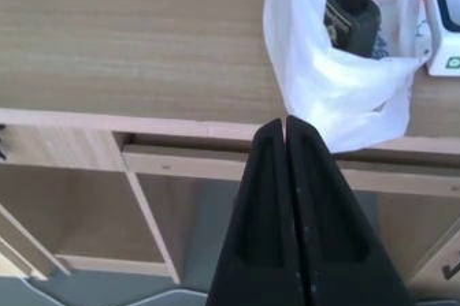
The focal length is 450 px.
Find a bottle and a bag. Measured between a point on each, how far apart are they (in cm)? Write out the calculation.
Bottle: pixel (351, 8), depth ≈ 44.1 cm
Bag: pixel (344, 89), depth ≈ 38.9 cm
Offset in the image plane ≈ 8.9 cm
Depth offset = 44.1 − 38.9 = 5.2 cm
Straight-line distance = √(offset in the image plane² + depth offset²) = √(8.9² + 5.2²) = 10.3 cm
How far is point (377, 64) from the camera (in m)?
0.384
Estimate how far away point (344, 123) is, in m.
0.428
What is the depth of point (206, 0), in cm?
60.4
